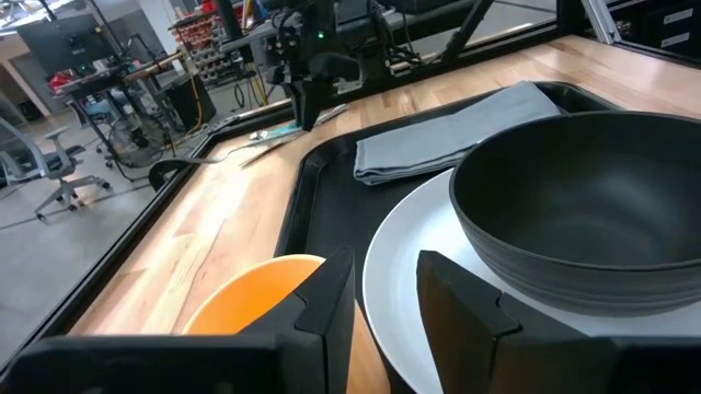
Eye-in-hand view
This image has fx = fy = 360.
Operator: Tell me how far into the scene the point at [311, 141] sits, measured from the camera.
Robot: 584 mm.
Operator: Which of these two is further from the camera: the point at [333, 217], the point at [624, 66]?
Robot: The point at [624, 66].
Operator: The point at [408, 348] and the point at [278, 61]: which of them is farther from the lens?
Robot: The point at [278, 61].
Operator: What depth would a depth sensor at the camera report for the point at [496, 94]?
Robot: 475 mm.
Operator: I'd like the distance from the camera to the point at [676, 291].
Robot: 150 mm.
